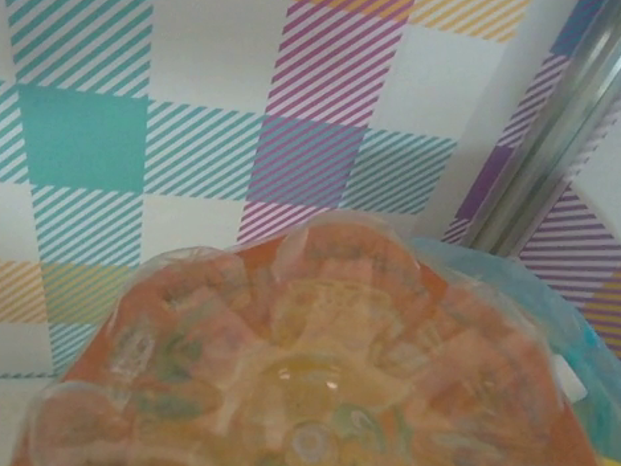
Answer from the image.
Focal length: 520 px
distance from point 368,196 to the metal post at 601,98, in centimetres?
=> 20.5
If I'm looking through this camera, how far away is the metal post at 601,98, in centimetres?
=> 42.3
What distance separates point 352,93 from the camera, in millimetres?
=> 412
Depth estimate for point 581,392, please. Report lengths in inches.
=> 13.0
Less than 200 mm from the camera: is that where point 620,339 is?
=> No
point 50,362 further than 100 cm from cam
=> No
